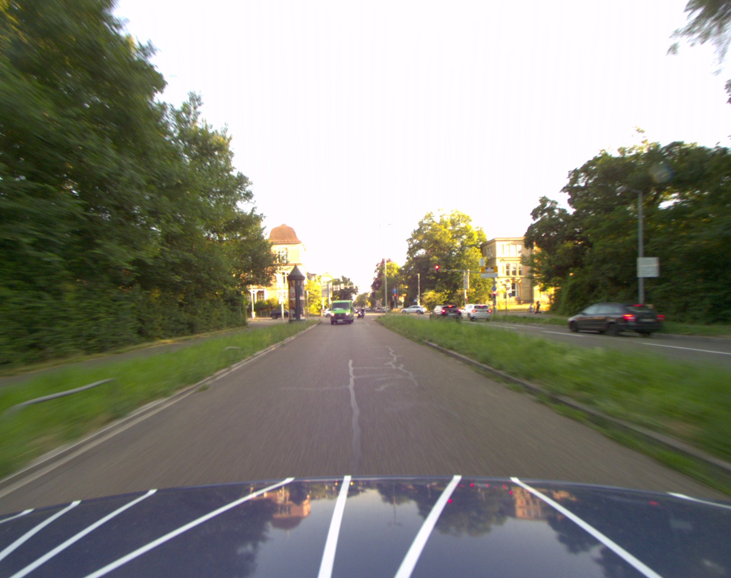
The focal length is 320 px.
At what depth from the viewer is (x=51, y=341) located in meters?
8.45

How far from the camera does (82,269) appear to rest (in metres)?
9.59

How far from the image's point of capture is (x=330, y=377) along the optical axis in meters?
7.61

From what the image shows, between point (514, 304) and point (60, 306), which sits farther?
point (514, 304)

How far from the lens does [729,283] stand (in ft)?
57.2

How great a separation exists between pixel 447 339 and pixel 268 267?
19274 millimetres

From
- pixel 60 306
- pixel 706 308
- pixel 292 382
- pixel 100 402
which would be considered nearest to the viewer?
pixel 100 402

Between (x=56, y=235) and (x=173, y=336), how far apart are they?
354 inches

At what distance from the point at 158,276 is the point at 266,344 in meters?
5.64

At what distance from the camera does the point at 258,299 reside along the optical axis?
2645 inches

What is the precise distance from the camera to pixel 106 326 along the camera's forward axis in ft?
33.7

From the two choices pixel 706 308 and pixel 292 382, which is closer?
pixel 292 382

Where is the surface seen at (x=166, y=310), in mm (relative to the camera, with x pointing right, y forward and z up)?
(-9607, 15090, -1036)

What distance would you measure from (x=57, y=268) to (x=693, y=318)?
28.6 m

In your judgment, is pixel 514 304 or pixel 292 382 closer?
pixel 292 382

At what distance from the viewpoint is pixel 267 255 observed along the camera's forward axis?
82.0ft

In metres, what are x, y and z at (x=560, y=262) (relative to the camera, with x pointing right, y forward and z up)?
(14.78, 25.91, 1.94)

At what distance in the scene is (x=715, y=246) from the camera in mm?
16945

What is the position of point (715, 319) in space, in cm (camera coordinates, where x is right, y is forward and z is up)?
(1825, 1797, -165)

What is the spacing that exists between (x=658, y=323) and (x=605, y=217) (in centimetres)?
1219

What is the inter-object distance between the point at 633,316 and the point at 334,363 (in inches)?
510

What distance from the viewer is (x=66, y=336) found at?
8.83 metres

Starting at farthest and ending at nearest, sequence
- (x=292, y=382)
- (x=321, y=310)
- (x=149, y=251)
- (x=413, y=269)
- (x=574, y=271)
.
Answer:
(x=413, y=269)
(x=321, y=310)
(x=574, y=271)
(x=149, y=251)
(x=292, y=382)
